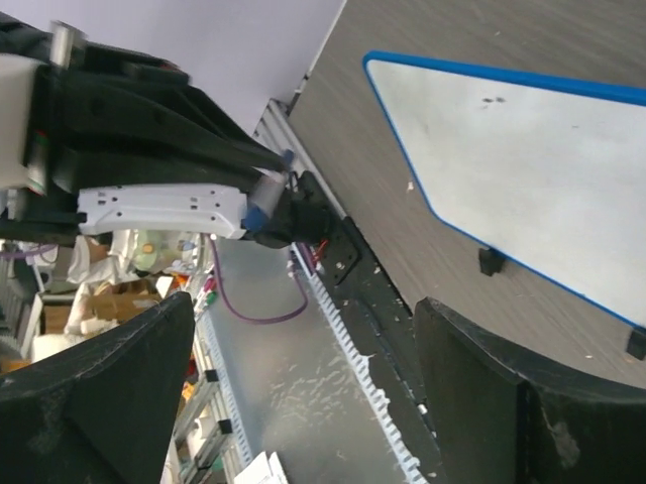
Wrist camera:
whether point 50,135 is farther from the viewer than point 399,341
no
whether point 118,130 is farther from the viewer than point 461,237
no
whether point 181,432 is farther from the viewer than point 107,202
yes
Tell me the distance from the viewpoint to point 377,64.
Seen from the camera, point 377,64 lies at a depth of 13.5 inches.
